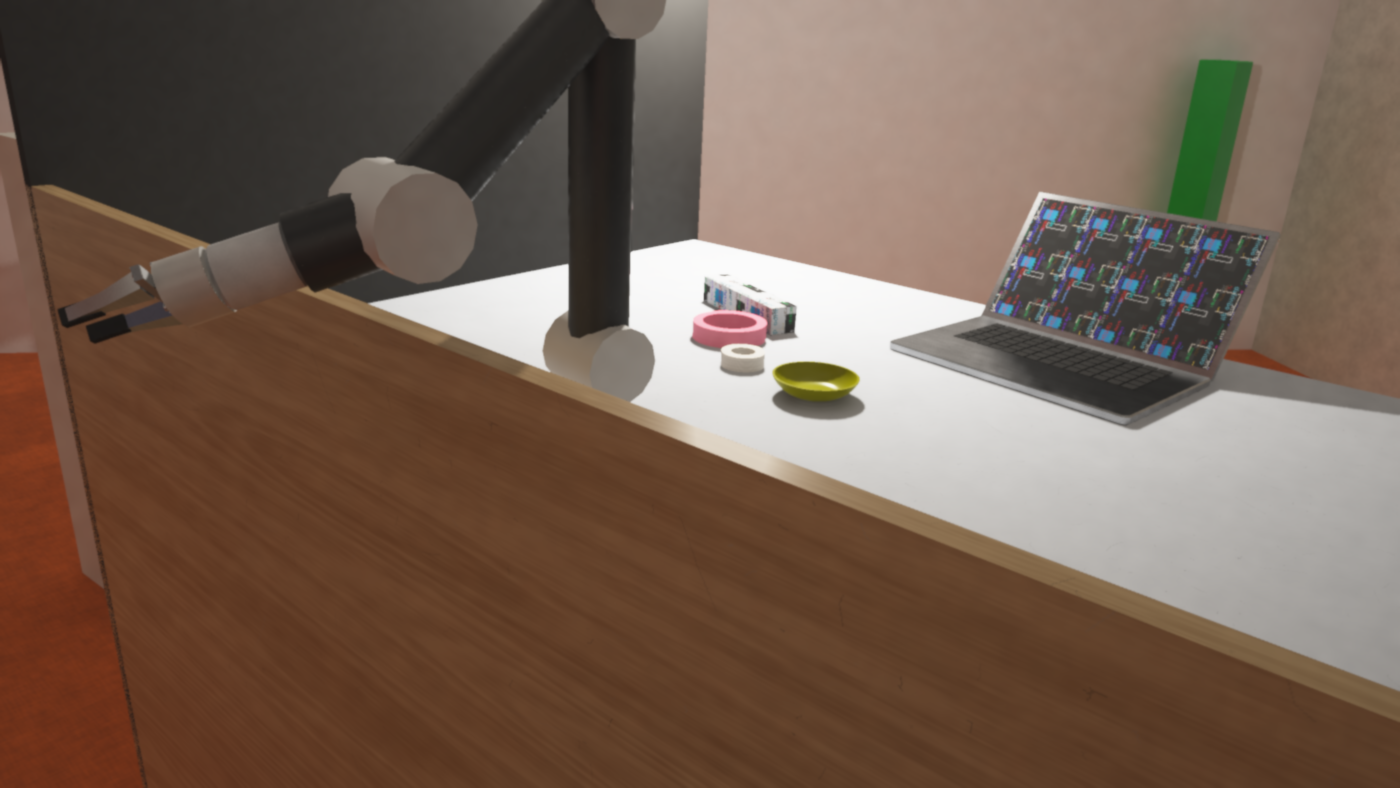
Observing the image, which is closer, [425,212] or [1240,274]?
[425,212]

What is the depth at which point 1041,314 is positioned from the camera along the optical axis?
4.747ft

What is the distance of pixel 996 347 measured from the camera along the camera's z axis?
1.352 m

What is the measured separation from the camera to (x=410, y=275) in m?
0.637

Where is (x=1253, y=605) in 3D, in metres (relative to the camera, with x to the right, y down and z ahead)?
(0.439, 0.168, 0.782)

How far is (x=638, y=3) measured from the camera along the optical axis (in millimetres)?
775

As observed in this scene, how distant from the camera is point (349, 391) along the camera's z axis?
0.735 meters

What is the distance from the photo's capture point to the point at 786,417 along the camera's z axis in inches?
43.77

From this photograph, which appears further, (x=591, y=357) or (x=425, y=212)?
(x=591, y=357)

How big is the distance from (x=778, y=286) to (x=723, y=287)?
0.636 feet

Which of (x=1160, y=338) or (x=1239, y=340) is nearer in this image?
(x=1160, y=338)

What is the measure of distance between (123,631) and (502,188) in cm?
83.2

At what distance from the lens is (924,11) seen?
3768mm

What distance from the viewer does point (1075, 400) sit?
117.2 centimetres

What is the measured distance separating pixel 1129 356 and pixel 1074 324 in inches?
3.78

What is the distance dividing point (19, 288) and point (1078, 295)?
3.811 metres

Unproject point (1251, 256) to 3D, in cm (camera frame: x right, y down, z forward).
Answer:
(72.2, -18.0, 129.1)
